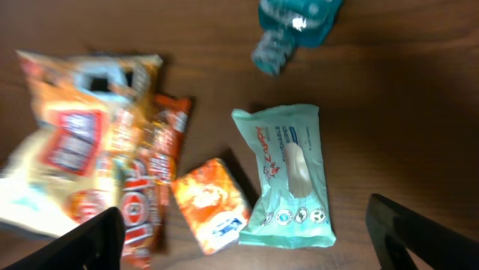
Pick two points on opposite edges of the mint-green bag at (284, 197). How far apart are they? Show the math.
Real size ~ 11.9 cm
Edge pixels: (279, 107), (288, 247)
Apparent size = sqrt((288 - 279)**2 + (247 - 107)**2) = 140 px
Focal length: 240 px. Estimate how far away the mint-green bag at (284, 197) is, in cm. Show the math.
Depth = focal length * real size / apparent size = 240 * 11.9 / 140 = 20.4 cm
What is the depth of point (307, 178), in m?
0.20
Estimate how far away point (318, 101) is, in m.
0.24
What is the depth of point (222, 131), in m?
0.25
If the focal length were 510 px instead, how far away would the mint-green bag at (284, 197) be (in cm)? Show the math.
Depth = focal length * real size / apparent size = 510 * 11.9 / 140 = 43.4 cm
